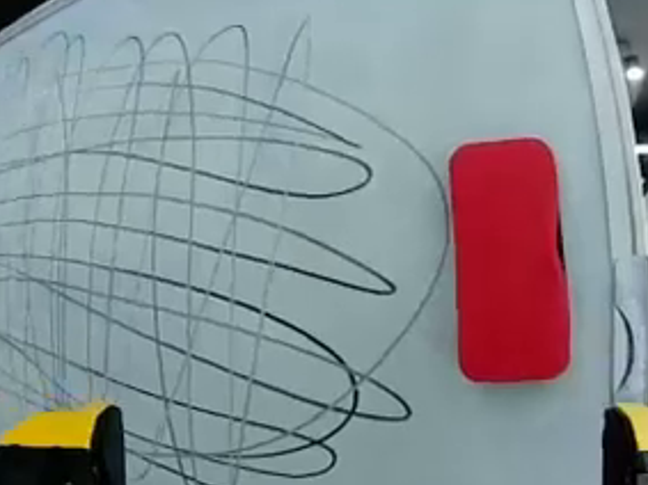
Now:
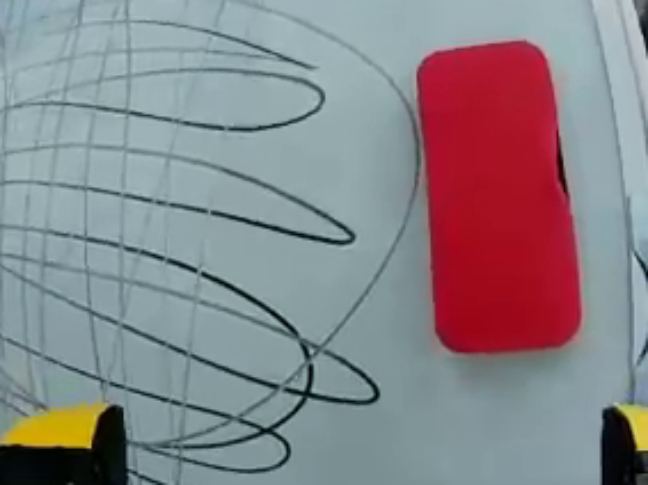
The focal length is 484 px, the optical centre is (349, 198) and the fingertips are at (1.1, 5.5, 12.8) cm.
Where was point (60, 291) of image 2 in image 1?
[127, 322]
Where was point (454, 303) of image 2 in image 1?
[474, 342]
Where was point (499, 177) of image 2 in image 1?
[510, 248]
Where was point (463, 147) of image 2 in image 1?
[483, 223]
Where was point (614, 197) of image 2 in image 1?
[603, 263]
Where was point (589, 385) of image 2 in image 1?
[579, 411]
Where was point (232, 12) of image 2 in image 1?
[289, 90]
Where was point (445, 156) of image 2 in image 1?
[470, 230]
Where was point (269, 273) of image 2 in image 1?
[322, 315]
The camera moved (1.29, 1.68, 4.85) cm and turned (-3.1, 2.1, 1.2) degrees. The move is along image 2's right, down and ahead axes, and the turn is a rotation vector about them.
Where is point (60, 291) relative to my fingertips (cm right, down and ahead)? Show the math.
In image 1: (127, 322)
Lens distortion: too large to triangulate
Depth by eye ≈ 26.1 cm
Right of the camera ≈ -18.1 cm
Down from the camera ≈ 5.9 cm
From the fingertips = (right, down, depth) - fingertips = (-18.1, 5.9, 26.1) - (1.1, 5.5, 12.8) = (-19.2, 0.4, 13.3) cm
Between the fingers? no
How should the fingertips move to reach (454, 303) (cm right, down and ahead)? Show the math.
In image 1: (474, 342)
Lens distortion: small
With the camera's turn undone = (474, 342) rotated by (3.1, -2.1, -1.2) degrees = (456, 310)
Shift in y = 310 - 303 = 7 px, too small to triangulate
Depth by eye ≈ 16.4 cm
Right of the camera ≈ 3.7 cm
Down from the camera ≈ 3.7 cm
From the fingertips = (right, down, depth) - fingertips = (3.7, 3.7, 16.4) - (1.1, 5.5, 12.8) = (2.6, -1.8, 3.6) cm
Between the fingers? no
